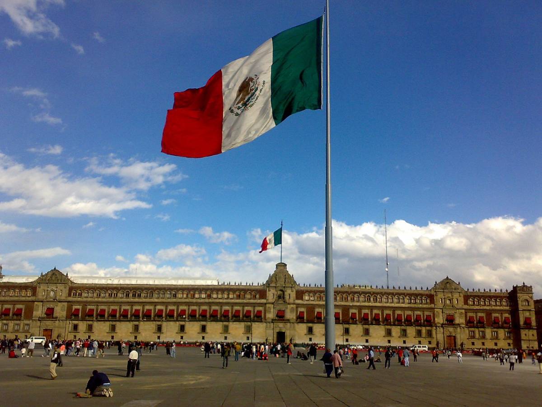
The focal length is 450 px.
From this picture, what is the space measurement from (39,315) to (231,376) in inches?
2656

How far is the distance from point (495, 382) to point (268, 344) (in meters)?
52.2

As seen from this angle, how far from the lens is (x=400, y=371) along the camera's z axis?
30.9 metres

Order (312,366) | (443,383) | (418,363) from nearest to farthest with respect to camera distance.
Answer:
1. (443,383)
2. (312,366)
3. (418,363)

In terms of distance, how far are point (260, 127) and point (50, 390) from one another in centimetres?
1210

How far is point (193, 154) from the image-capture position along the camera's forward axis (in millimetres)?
14797

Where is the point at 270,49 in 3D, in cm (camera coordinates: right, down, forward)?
(-1, -540, 1602)

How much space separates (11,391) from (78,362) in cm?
1999

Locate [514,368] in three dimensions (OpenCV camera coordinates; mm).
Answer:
(20009, 13581, 37406)

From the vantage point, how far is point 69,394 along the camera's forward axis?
15531 mm

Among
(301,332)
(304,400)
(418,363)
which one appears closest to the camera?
(304,400)

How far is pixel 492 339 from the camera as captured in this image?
3044 inches

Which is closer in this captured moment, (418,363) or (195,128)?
(195,128)

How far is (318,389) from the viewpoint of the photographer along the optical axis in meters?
17.5

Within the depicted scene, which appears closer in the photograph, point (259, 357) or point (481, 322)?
point (259, 357)

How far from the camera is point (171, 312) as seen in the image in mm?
78750

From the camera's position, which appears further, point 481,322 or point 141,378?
point 481,322

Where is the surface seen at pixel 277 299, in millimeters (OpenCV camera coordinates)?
(1136, 16649, 78875)

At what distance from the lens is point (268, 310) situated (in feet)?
257

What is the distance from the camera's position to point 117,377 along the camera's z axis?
22531mm

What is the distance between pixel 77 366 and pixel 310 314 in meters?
52.8

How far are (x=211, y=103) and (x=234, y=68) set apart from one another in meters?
1.56

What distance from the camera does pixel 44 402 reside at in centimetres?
1330
